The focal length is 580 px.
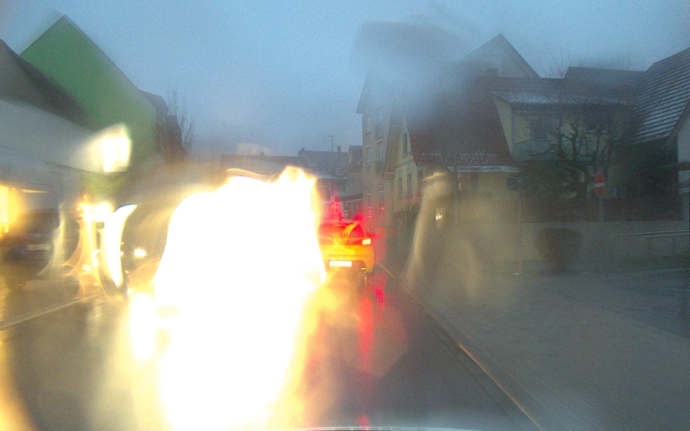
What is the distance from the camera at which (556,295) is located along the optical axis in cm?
1022

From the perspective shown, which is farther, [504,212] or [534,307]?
[504,212]

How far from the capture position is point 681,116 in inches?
948

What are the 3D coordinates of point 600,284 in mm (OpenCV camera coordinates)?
(4880, 1361, 11348)

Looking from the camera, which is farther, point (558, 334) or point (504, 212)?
point (504, 212)

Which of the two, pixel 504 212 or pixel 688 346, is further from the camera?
pixel 504 212

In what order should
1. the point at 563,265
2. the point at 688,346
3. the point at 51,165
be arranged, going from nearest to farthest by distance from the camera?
the point at 688,346, the point at 563,265, the point at 51,165

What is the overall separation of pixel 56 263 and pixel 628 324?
10.6 meters

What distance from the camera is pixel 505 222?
1834cm

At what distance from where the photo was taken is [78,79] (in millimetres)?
37077

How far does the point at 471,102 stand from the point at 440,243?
42.9ft

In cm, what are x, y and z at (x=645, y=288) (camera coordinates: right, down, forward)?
(536, 134, 1055)

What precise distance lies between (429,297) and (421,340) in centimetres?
385

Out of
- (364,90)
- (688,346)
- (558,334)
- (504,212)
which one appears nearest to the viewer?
(688,346)

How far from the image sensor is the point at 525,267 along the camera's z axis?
630 inches

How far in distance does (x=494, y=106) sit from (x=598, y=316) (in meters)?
26.0

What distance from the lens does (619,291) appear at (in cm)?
1029

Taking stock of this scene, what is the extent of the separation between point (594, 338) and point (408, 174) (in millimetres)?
27387

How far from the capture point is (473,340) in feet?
23.5

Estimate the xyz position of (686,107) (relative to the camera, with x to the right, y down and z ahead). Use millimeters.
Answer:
(13865, -4121, 23931)

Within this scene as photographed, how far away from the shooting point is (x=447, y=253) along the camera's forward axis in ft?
66.7

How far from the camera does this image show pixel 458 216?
18.0 metres

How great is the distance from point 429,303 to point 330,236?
3634 millimetres
